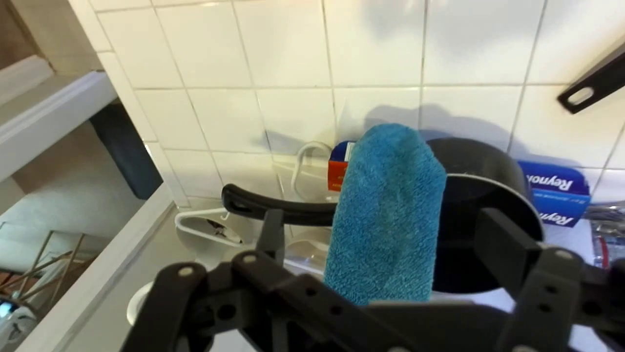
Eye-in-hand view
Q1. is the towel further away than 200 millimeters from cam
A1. Yes

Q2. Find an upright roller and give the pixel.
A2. Not found

